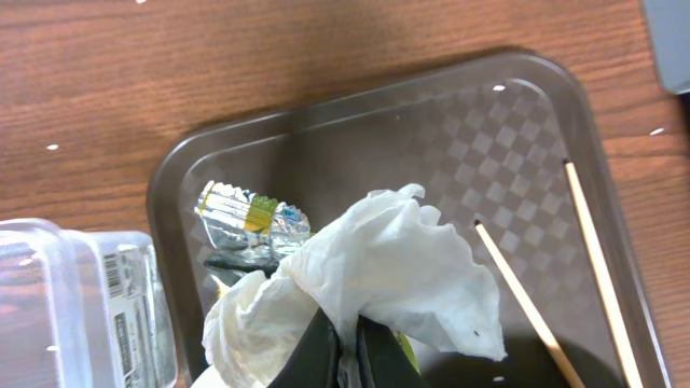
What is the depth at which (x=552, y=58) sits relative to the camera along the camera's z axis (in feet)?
0.808

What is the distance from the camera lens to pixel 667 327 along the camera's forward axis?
0.237 meters

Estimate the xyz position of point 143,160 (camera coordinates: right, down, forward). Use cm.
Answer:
(-14.2, -2.4, 24.3)

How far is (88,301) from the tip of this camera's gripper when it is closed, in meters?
0.134

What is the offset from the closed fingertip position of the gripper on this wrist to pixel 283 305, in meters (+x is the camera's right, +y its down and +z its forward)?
(-0.020, 0.002, 0.017)

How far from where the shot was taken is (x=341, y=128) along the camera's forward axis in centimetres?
24.2

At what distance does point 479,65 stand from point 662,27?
0.131 metres

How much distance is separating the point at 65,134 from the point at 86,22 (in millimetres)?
82

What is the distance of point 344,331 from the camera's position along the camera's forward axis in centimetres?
8.1

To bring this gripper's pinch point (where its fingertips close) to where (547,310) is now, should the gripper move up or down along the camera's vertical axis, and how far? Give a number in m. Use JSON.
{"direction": "down", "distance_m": 0.045}

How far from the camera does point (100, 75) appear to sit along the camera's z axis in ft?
0.809

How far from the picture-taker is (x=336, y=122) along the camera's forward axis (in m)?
0.242

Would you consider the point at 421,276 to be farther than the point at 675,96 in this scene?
No

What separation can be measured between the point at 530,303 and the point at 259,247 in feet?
0.610

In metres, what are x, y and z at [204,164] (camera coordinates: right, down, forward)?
(-0.099, -0.021, 0.240)

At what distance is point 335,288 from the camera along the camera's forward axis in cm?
8.6

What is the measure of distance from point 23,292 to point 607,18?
41.2 cm

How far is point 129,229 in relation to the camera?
24.0cm

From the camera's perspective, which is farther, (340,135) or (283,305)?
(340,135)

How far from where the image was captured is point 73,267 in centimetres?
15.0

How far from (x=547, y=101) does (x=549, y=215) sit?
78 mm

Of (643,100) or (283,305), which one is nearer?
(283,305)

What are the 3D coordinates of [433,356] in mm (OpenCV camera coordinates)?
(58, 108, 233)

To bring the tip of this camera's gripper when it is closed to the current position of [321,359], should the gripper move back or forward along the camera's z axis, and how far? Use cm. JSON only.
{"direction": "back", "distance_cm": 3.2}

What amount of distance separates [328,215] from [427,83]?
0.112 metres
